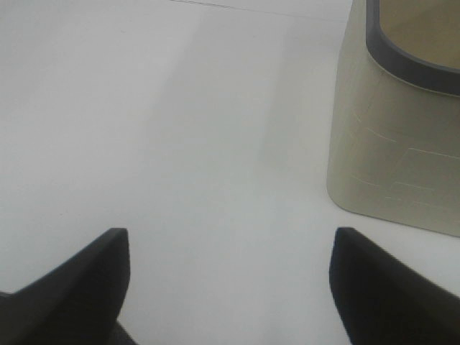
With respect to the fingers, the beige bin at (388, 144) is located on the right.
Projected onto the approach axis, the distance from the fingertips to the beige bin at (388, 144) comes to 17.9 cm.
